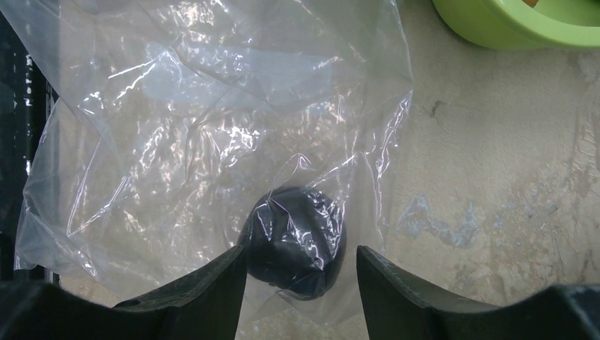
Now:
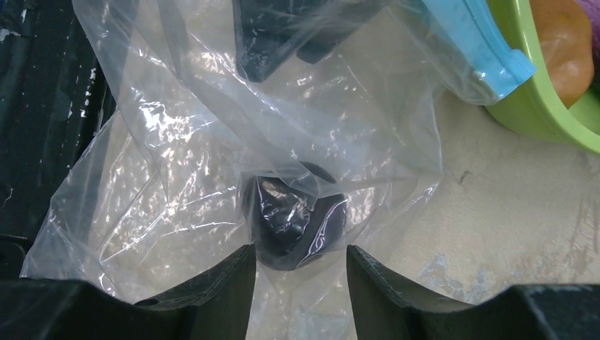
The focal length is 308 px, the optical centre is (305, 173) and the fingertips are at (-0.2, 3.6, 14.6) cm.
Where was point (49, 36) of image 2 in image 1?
out of view
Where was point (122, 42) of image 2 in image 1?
[49, 16]
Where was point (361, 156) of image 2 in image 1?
[326, 90]
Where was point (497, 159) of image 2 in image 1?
[472, 83]
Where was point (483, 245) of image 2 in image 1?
[467, 180]
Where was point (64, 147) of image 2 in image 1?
[16, 139]
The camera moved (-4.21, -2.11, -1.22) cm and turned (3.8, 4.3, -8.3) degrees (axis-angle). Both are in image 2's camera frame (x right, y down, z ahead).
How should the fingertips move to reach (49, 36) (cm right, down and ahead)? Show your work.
Match in image 1: out of view, so can't triangulate
Depth ~ 19.8 cm
Right of the camera ~ -16.7 cm
Down from the camera ~ -8.9 cm
From the fingertips = (right, down, depth) - fingertips = (-16.7, -8.9, 19.8) - (-0.2, 3.6, 14.6) = (-16.5, -12.5, 5.2) cm
Between the fingers? no
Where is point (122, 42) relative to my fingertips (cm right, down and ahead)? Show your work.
Match in image 1: (49, 16)
Lens distortion: small
Corrected for the turn = (49, 16) rotated by (-3.8, -4.3, 8.3) degrees = (43, -6)
Disparity in x = 43 - 122 = -79 px
Pixels from centre = 43 - 305 = -262 px
Depth = (focal length * move right - pixels from centre * move ahead) / disparity = (308 * (-4.21) - (-262) * (-1.22)) / (-79) = (-1296.68 - 319.64) / (-79) = -1616.32 / (-79) = 20.5 cm
Right of the camera ~ -12.4 cm
Down from the camera ~ -8.8 cm
From the fingertips = (right, down, depth) - fingertips = (-12.4, -8.8, 20.5) - (-0.2, 3.6, 14.6) = (-12.2, -12.4, 5.9) cm
Between the fingers? no
